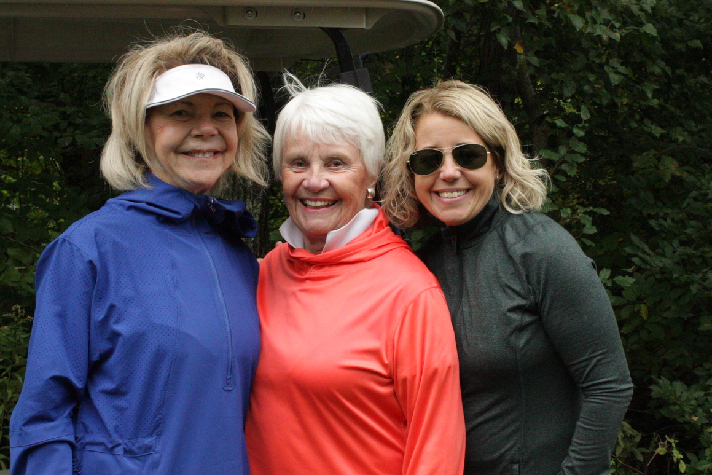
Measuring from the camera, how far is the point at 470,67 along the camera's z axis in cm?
587

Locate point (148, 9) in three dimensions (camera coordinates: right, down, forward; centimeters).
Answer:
(-53, -58, 228)

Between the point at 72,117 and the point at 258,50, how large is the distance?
2631 mm

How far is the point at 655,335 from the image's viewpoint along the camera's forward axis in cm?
548

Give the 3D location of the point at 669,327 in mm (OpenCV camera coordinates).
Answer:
(2042, 584, 5571)

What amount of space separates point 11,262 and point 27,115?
0.88 meters

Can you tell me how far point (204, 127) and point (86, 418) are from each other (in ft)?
2.30

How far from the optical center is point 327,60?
332cm

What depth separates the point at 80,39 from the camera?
2.90m

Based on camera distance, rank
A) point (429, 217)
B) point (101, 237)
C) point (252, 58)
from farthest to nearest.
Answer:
point (252, 58), point (429, 217), point (101, 237)

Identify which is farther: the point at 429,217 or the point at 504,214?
the point at 429,217

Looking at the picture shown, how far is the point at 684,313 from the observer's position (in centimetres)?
540

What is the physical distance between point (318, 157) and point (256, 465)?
28.4 inches

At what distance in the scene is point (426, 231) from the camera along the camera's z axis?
16.6ft

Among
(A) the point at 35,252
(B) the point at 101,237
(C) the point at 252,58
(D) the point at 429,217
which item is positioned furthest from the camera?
(A) the point at 35,252

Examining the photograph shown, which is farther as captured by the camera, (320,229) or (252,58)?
(252,58)

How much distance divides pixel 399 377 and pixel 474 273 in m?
0.34

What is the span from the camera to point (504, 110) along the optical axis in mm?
5658

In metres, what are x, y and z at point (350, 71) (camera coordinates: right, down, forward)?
(-0.01, -0.48, 2.52)

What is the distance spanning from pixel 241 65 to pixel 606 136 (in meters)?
4.27

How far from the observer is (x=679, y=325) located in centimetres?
550

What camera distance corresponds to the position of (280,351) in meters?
1.92
